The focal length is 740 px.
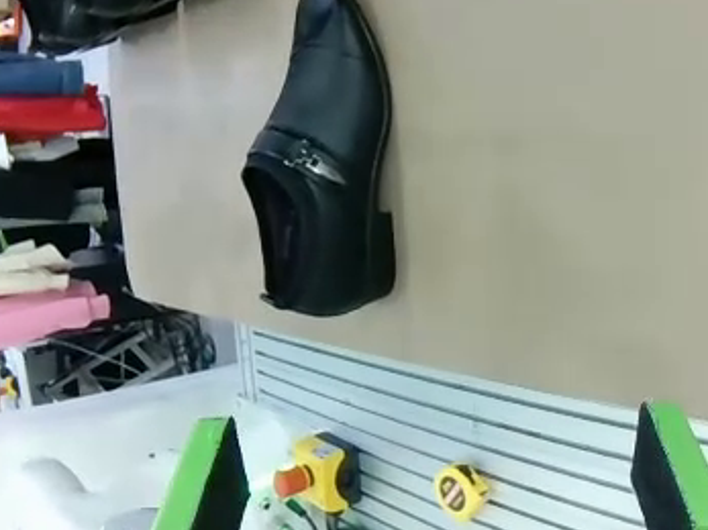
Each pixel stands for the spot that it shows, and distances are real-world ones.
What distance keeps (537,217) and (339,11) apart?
23.1 cm

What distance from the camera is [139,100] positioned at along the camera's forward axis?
0.996 m

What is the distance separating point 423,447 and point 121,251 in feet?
4.771

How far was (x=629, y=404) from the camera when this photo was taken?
16.82 inches

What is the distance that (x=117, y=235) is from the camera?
201.7cm

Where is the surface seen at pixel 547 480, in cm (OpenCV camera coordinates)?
(18.3, 21.0, 67.6)

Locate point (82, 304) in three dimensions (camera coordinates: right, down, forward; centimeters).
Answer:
(-74.9, 11.6, 194.8)

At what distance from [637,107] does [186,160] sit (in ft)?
2.027

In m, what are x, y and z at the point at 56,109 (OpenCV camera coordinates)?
(-0.800, -0.401, 1.835)

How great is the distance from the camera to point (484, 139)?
491 millimetres

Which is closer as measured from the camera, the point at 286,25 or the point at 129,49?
the point at 286,25

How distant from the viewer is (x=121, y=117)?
3.472 ft

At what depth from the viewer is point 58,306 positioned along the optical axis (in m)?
1.900

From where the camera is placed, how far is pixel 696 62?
355mm

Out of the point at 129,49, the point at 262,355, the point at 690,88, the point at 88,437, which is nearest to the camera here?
the point at 690,88

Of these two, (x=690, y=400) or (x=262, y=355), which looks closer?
(x=690, y=400)

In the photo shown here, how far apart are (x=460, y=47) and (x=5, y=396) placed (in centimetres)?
341.6

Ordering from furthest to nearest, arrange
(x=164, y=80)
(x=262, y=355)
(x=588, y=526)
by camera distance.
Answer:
(x=262, y=355) > (x=164, y=80) > (x=588, y=526)

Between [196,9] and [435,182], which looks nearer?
[435,182]

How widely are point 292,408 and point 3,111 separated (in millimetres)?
1215

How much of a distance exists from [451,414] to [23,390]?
271.0 centimetres

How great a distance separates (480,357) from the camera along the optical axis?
52.7 centimetres

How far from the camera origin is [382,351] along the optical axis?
24.52 inches
